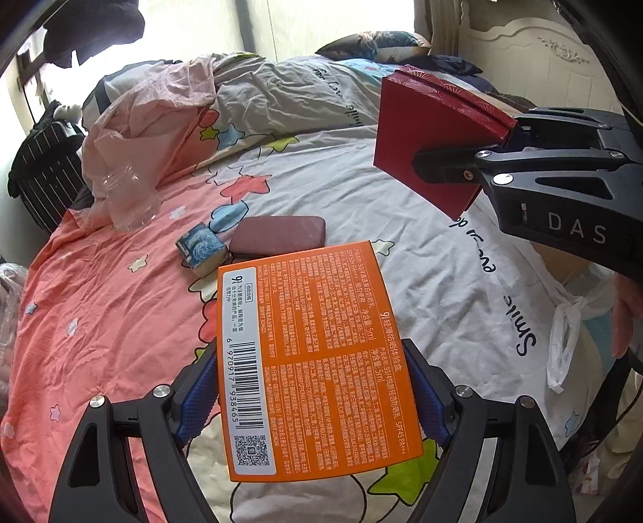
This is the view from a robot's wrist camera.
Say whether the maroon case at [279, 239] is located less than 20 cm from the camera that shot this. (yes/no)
no
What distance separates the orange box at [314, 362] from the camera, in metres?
0.090
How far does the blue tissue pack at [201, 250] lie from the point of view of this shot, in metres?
0.255
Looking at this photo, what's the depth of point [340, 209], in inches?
11.9
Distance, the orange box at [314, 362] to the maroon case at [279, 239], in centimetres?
19.1
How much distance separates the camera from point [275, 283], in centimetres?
10.8
